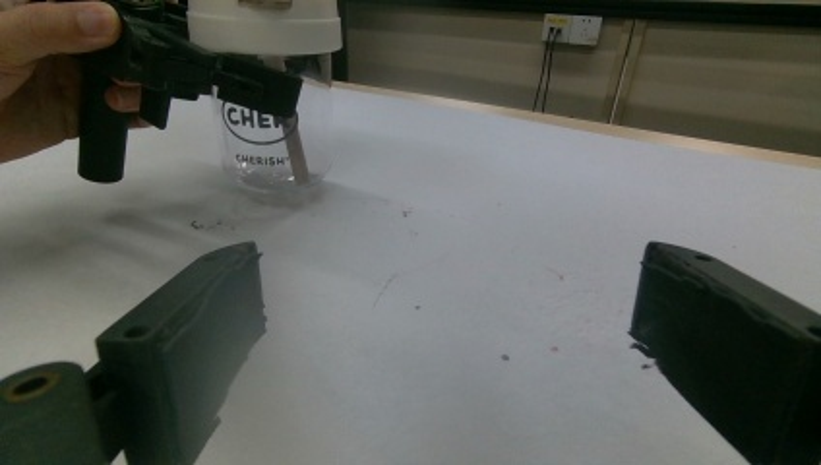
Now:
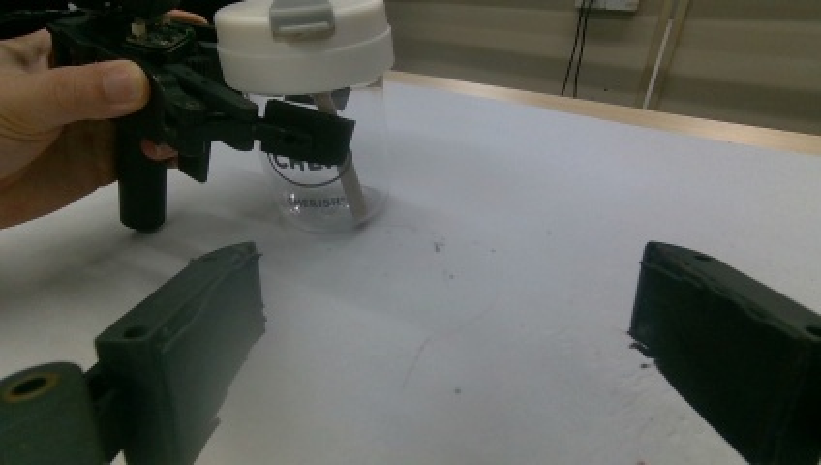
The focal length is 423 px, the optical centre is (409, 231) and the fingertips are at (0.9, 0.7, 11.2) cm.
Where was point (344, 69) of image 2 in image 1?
[297, 39]
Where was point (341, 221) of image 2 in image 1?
[285, 184]
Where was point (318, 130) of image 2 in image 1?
[270, 82]
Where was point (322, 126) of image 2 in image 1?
[273, 79]
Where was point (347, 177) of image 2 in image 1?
[292, 139]
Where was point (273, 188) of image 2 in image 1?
[225, 151]
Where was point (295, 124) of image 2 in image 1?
[249, 76]
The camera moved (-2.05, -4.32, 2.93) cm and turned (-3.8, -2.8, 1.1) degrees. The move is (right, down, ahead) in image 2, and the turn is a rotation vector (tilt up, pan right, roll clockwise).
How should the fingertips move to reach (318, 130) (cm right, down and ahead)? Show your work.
In image 1: (270, 82)
Lens distortion: small
Without the rotation = (270, 82) rotated by (3.8, 2.8, -1.1) degrees = (286, 55)
Parallax in y = 55 - 130 = -75 px
Pixels from centre = 55 - 231 = -176 px
Depth = (focal length * move down - pixels from centre * move ahead) / parallax = (423 * (-4.32) - (-176) * 2.93) / (-75) = (-1827.36 - (-515.68)) / (-75) = -1311.68 / (-75) = 17.5 cm
Right of the camera = (x - centre x) * depth / focal length = (318 - 409) * 17.5 / 423 = -3.8 cm
Down from the camera = (y - centre y) * depth / focal length = (130 - 231) * 17.5 / 423 = -4.2 cm
From the fingertips = (right, down, depth) - fingertips = (-3.8, -4.2, 17.5) - (0.9, 0.7, 11.2) = (-4.7, -4.9, 6.3) cm
Between the fingers? no
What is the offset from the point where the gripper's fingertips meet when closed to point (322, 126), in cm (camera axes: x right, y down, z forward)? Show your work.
In image 1: (273, 79)
Lens distortion: small
Without the rotation = (273, 79) rotated by (3.8, 2.8, -1.1) degrees = (289, 52)
Parallax in y = 52 - 126 = -74 px
Pixels from centre = 52 - 231 = -179 px
Depth = (focal length * move down - pixels from centre * move ahead) / parallax = (423 * (-4.32) - (-179) * 2.93) / (-74) = (-1827.36 - (-524.47)) / (-74) = -1302.89 / (-74) = 17.6 cm
Right of the camera = (x - centre x) * depth / focal length = (322 - 409) * 17.6 / 423 = -3.6 cm
Down from the camera = (y - centre y) * depth / focal length = (126 - 231) * 17.6 / 423 = -4.4 cm
From the fingertips = (right, down, depth) - fingertips = (-3.6, -4.4, 17.6) - (0.9, 0.7, 11.2) = (-4.5, -5.1, 6.4) cm
Between the fingers? no
